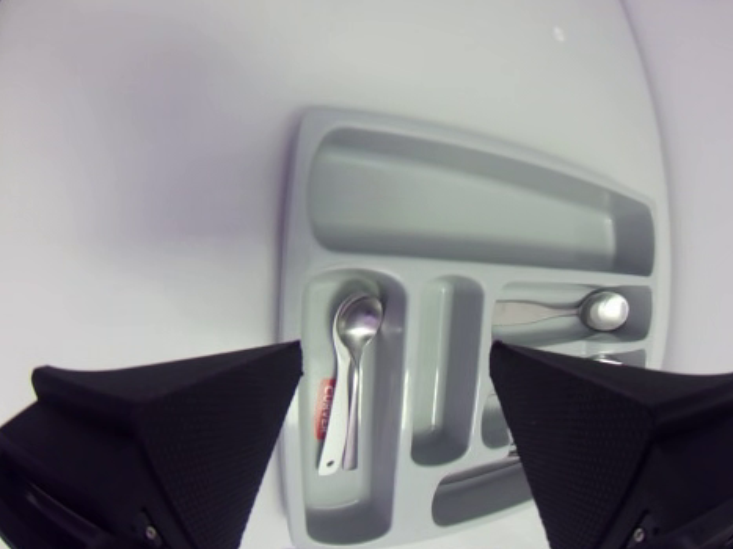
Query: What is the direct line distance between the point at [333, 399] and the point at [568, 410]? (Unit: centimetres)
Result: 17.4 centimetres.
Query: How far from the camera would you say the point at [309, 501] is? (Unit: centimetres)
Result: 21.4 centimetres.
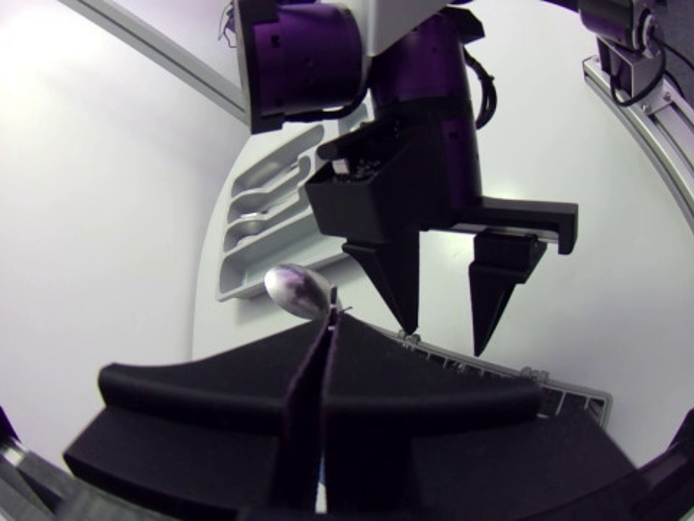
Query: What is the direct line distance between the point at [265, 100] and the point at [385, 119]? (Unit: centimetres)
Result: 5.8 centimetres.
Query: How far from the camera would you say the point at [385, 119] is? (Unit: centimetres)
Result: 14.4 centimetres.
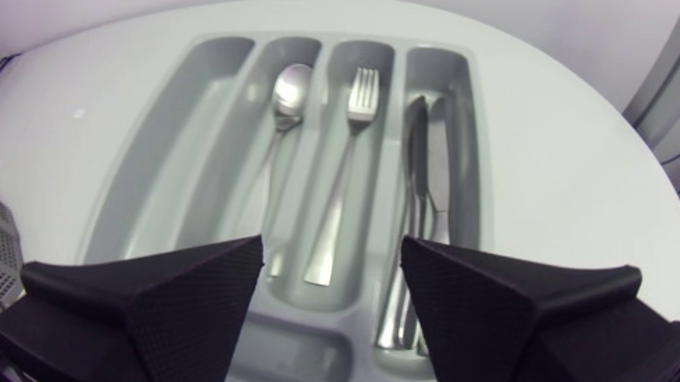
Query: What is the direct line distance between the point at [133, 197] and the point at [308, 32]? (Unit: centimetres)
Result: 22.0 centimetres.
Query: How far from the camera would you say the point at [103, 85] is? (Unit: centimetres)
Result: 35.6 centimetres.
